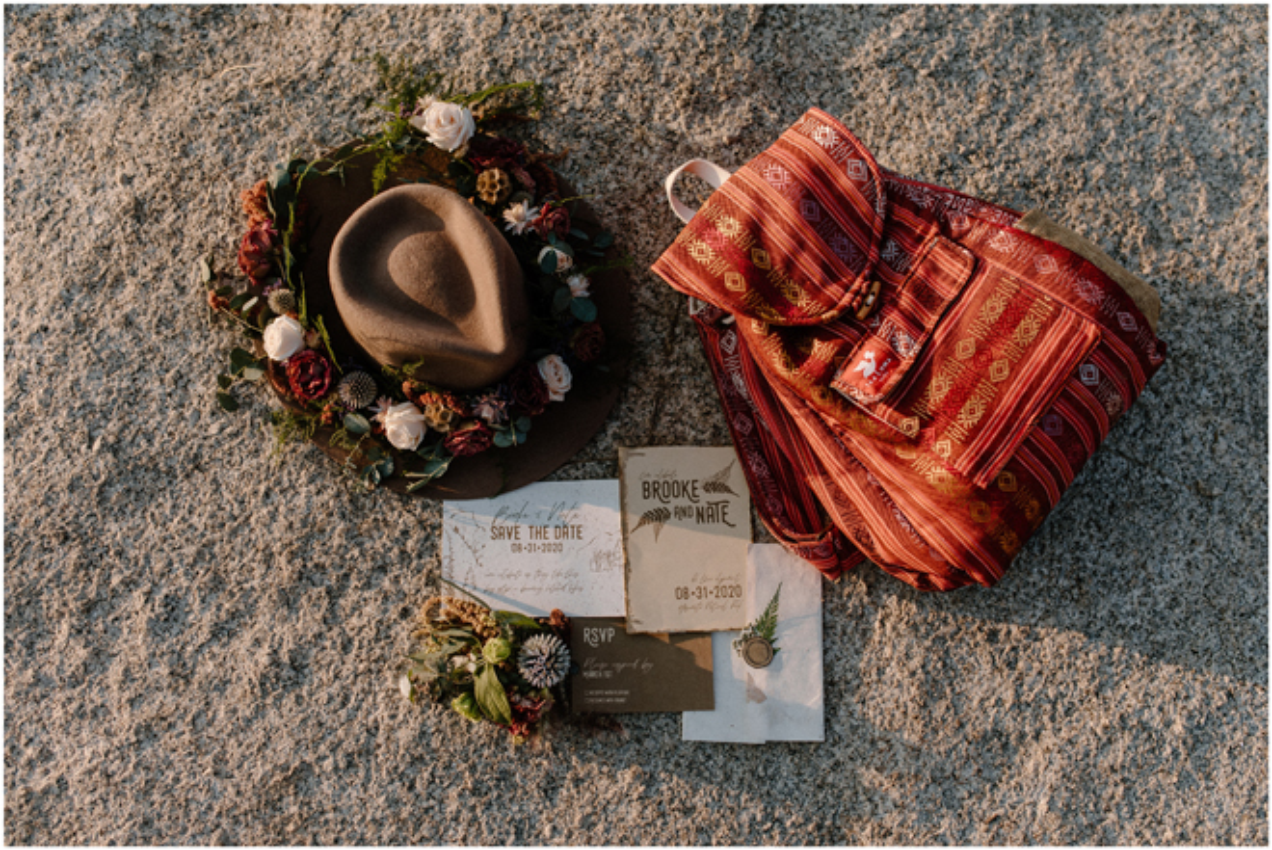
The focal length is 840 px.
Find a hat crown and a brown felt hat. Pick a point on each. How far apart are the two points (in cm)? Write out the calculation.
Hat crown: at (430, 288), depth ≈ 75.9 cm
Brown felt hat: at (448, 309), depth ≈ 76.5 cm
Gap in the image plane ≈ 2.3 cm
Depth gap = 76.5 - 75.9 = 0.6 cm
Distance = sqrt(gap in the image plane^2 + depth gap^2) = sqrt(2.3^2 + 0.6^2) = 2.4 cm
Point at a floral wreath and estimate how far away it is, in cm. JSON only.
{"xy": [397, 392], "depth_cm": 82.5}
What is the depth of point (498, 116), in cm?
90.3
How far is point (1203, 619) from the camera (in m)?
0.87
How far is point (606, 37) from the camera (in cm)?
92.7
